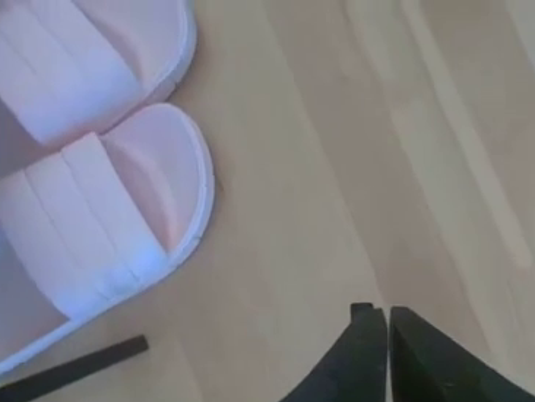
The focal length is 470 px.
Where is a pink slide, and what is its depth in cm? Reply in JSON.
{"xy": [101, 211], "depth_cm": 28.5}
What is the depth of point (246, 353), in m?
0.317
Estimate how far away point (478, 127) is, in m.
0.303
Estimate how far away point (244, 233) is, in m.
0.321
